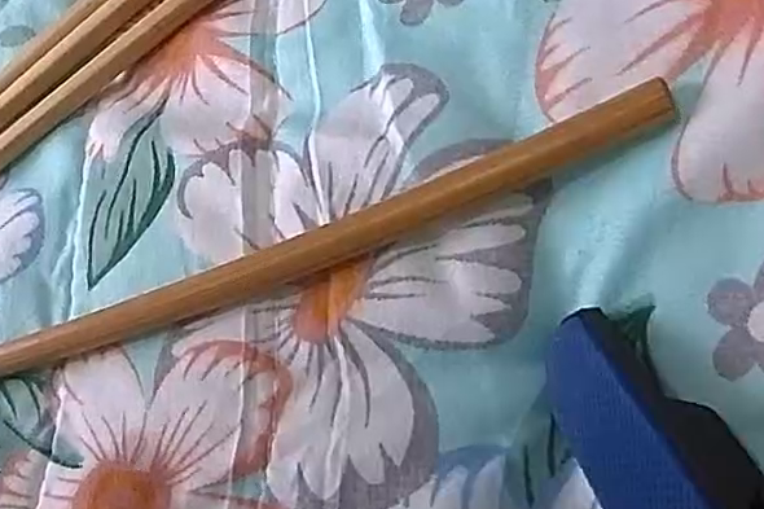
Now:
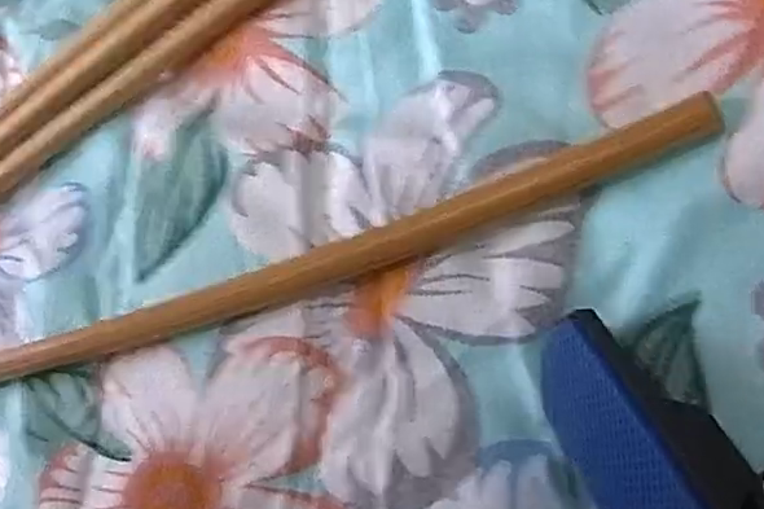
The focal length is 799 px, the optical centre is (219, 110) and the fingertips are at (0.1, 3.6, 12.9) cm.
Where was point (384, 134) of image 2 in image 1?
[329, 132]
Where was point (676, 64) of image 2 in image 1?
[626, 50]
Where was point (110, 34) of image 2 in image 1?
[64, 38]
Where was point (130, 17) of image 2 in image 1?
[83, 20]
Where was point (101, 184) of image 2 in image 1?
[54, 189]
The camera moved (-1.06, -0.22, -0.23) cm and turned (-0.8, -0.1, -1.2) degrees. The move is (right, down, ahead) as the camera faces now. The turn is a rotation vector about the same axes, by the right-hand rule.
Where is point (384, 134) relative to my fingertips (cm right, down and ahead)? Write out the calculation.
Same point in image 1: (329, 132)
Lens distortion: small
Corrected for the turn = (329, 132) rotated by (0.8, 0.1, 1.2) degrees = (330, 123)
Disparity in x = 330 - 384 = -54 px
Pixels from centre = 330 - 219 = 111 px
Depth = (focal length · move right - pixels from centre · move ahead) / disparity = (799 · (-1.06) - 111 · (-0.23)) / (-54) = (-846.94 - (-25.53)) / (-54) = -821.41 / (-54) = 15.2 cm
Right of the camera = (x - centre x) · depth / focal length = (384 - 219) · 15.2 / 799 = 3.1 cm
Down from the camera = (y - centre y) · depth / focal length = (134 - 110) · 15.2 / 799 = 0.5 cm
Offset = (right, down, depth) - fingertips = (3.1, 0.5, 15.2) - (0.1, 3.6, 12.9) = (3.0, -3.1, 2.3) cm
Between the fingers? no
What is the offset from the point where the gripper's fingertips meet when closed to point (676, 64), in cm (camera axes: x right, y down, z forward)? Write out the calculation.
Same point in image 1: (626, 50)
Lens distortion: too large to triangulate
Depth ≈ 11.7 cm
Right of the camera ≈ 7.6 cm
Down from the camera ≈ -0.8 cm
Offset = (right, down, depth) - fingertips = (7.6, -0.8, 11.7) - (0.1, 3.6, 12.9) = (7.5, -4.4, -1.2) cm
Between the fingers? no
